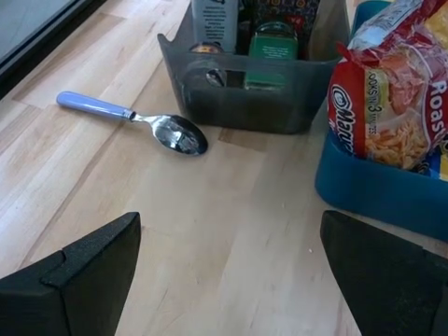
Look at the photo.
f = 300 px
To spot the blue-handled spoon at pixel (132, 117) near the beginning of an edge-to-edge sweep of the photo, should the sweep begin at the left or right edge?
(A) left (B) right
A
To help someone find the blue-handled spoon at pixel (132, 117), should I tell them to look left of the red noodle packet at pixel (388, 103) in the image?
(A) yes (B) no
A
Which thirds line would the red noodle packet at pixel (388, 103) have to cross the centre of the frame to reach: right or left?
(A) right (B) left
B
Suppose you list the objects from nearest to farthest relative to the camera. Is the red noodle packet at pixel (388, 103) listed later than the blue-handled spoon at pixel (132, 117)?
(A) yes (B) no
B
